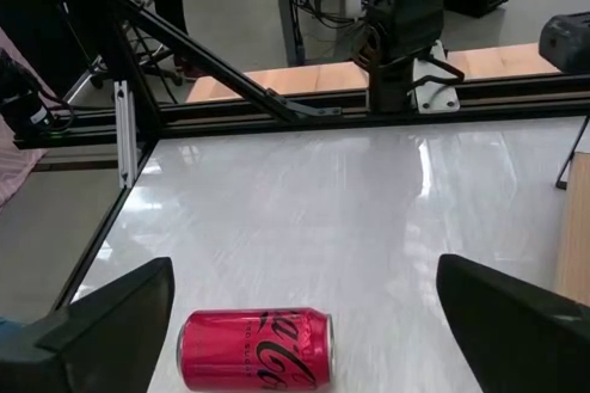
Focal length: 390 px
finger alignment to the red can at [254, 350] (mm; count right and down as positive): [-20, +144]
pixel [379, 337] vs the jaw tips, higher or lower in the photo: lower
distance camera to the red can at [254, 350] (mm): 295
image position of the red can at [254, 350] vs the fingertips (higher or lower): lower
